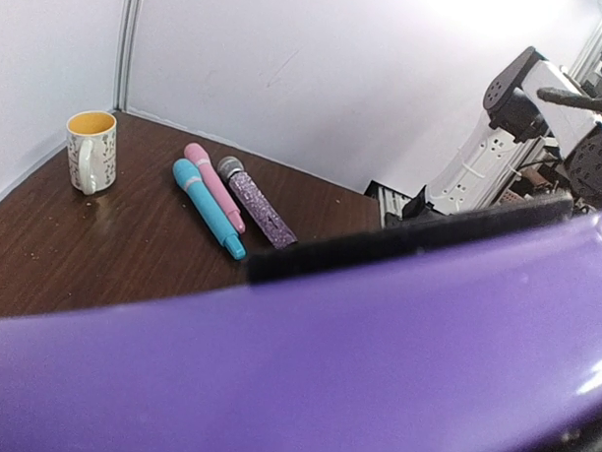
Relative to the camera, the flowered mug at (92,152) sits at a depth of 447mm.
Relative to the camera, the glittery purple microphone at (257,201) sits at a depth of 578mm.
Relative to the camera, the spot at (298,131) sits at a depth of 779mm.
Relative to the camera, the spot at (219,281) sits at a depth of 473mm.
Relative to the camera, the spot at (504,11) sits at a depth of 520mm.
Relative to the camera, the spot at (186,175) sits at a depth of 571mm.
